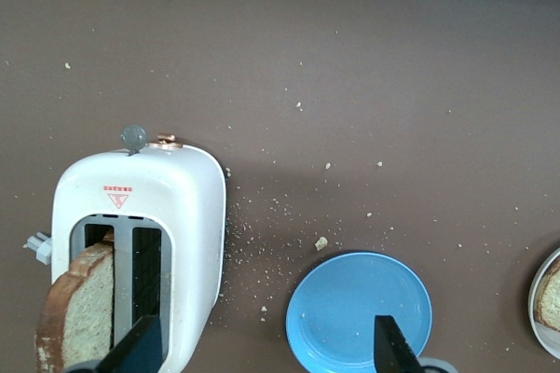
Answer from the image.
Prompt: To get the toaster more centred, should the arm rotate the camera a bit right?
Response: no

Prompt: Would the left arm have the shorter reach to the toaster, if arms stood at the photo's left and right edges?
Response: yes

